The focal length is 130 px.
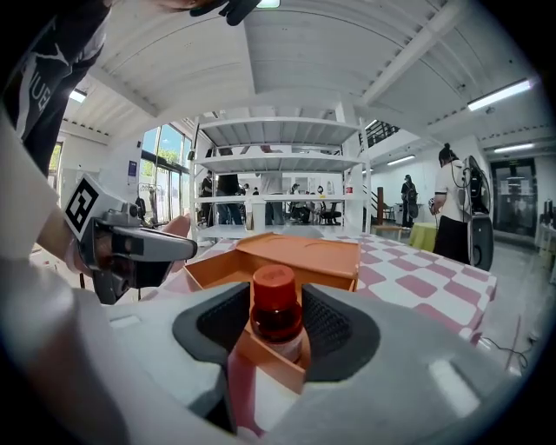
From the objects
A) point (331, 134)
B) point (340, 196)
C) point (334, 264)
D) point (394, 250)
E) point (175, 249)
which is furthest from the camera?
point (331, 134)

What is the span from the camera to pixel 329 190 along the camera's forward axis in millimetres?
4169

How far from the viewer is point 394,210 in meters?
3.573

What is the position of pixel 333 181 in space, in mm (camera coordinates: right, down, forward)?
(1831, -1260, 3929)

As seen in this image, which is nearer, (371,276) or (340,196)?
(371,276)

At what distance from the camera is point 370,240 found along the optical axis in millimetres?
522

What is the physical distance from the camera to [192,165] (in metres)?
1.199

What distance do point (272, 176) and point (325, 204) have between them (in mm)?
1681

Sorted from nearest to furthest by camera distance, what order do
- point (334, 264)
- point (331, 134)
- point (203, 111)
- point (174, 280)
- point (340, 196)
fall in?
point (334, 264) < point (174, 280) < point (340, 196) < point (331, 134) < point (203, 111)

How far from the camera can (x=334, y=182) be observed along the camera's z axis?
3.821 m

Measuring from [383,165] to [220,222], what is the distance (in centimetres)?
585.6

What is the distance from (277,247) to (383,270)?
0.895 feet

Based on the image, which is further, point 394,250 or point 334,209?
point 334,209

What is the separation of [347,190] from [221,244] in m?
1.554

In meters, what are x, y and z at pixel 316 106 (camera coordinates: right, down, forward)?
(0.675, -1.903, 1.730)

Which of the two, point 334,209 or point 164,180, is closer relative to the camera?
point 334,209

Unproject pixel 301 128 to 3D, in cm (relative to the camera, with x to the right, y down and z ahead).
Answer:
(30.5, -109.6, 135.7)

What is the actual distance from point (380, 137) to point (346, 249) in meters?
5.701

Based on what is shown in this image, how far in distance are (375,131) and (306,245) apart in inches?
235.30

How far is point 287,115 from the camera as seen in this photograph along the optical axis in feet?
19.476

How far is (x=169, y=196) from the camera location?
4.736 meters

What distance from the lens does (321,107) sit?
5.707 ft

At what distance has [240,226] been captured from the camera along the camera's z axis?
5.729ft
